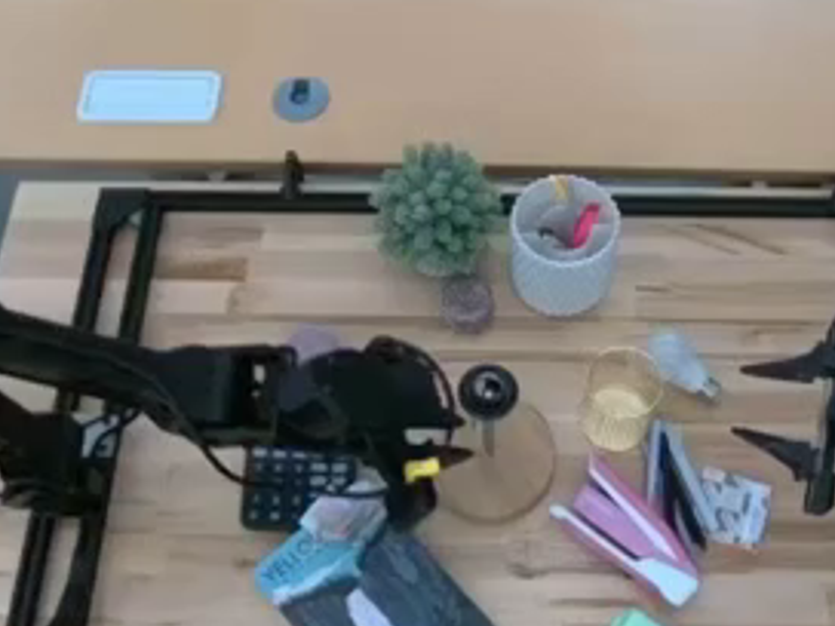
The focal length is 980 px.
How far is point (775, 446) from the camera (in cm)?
89.5
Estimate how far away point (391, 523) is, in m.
0.843
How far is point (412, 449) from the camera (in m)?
0.857
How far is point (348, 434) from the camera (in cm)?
83.0
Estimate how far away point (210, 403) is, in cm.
75.9
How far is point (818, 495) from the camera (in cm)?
85.9
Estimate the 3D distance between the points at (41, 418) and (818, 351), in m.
0.719
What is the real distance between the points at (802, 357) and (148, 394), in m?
0.574
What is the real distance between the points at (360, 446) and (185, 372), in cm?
16.4
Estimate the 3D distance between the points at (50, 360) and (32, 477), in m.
0.246
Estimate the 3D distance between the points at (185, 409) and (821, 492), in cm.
54.0
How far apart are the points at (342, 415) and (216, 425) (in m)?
0.102
